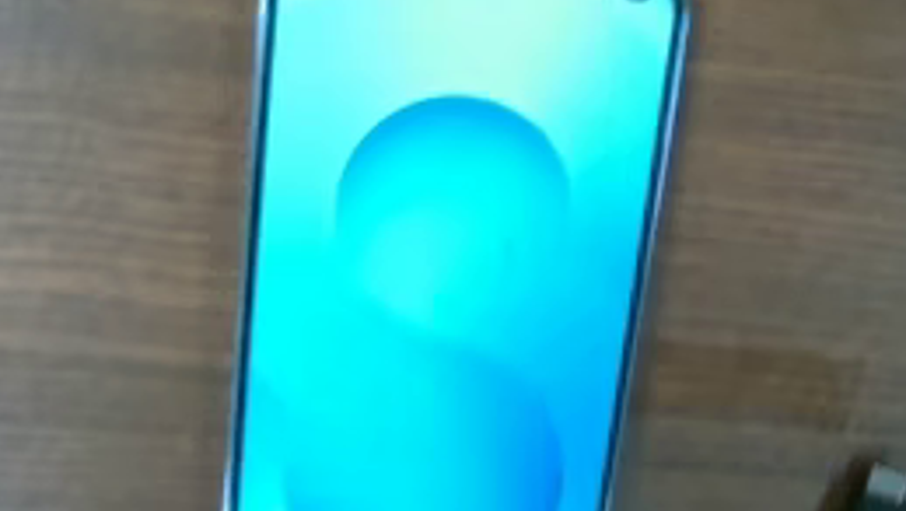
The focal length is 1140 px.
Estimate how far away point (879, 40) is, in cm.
20.8
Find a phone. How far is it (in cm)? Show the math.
Pixel: (470, 61)
Edge pixels: (242, 310), (633, 338)
Size in the image = sqrt((633 - 242)^2 + (338 - 310)^2) = 392 px
Real size ≈ 6.9 cm
Depth = focal length * real size / size in the image = 1140 * 6.9 / 392 = 20.1 cm
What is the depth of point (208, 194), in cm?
19.8
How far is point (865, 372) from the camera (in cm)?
22.4
